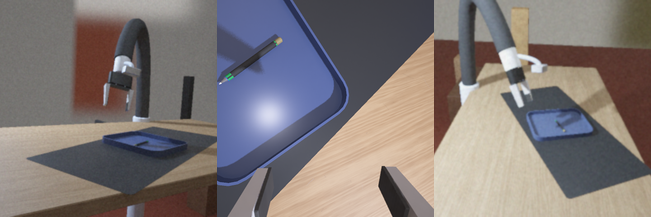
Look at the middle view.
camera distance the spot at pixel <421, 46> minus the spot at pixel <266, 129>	0.09 metres
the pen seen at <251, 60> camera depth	0.20 metres
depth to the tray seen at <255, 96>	0.20 metres
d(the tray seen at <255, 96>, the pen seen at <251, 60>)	0.04 metres
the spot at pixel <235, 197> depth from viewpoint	0.19 metres
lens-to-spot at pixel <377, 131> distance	0.25 metres
